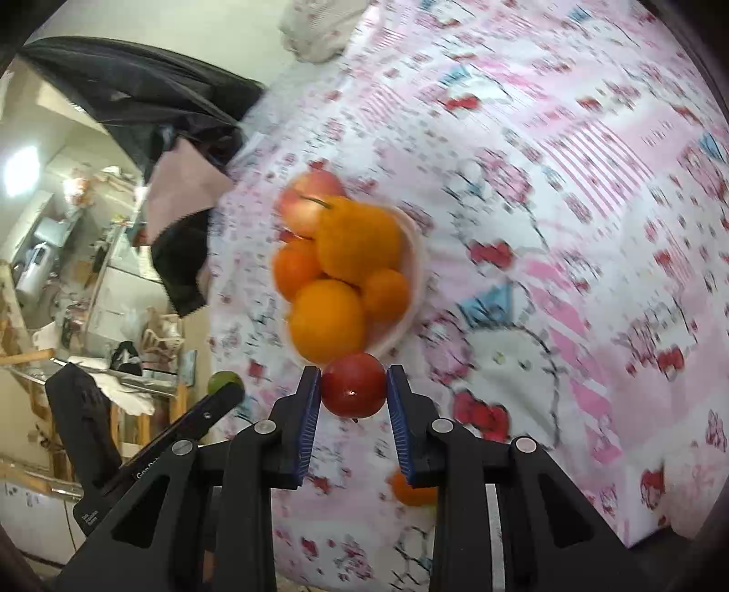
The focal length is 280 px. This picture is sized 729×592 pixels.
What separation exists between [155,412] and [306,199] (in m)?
1.683

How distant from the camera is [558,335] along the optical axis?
6.44 inches

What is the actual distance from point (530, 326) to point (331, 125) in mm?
492

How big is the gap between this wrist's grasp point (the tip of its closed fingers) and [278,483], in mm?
70

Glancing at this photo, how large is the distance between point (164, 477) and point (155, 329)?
91.72 inches

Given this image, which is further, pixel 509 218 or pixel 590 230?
pixel 509 218

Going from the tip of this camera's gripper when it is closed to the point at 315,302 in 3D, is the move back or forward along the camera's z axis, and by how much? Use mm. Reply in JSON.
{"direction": "forward", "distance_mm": 111}

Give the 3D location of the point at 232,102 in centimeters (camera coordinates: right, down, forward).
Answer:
(-59.0, -97.8, 101.8)

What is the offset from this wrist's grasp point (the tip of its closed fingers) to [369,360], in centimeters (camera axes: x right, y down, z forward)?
(0.6, -1.1, -0.6)

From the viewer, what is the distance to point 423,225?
0.278 m

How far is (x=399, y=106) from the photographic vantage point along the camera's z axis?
35.6 cm

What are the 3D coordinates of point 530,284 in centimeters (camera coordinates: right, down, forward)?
(14.0, -1.4, 19.1)

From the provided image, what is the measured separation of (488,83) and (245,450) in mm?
436

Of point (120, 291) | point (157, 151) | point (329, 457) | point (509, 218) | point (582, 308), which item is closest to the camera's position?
point (582, 308)

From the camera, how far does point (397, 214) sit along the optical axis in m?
0.279

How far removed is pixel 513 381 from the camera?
179 mm

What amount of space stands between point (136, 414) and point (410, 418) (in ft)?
5.870

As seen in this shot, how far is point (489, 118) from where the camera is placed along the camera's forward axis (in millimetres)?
245

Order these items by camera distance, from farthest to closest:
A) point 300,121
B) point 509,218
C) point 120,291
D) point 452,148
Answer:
point 120,291 → point 300,121 → point 452,148 → point 509,218

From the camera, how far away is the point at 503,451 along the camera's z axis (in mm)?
67

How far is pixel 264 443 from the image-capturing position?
2.82 inches

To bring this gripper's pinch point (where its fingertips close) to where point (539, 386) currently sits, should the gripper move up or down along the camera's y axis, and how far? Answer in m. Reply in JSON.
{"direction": "down", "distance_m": 0.024}

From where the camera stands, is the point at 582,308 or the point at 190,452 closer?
the point at 190,452

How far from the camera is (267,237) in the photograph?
463 mm

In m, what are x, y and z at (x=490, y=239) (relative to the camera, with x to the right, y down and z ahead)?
(0.126, -0.058, 0.231)

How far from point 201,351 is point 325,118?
5.323 feet

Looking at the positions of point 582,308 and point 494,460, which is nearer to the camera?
point 494,460
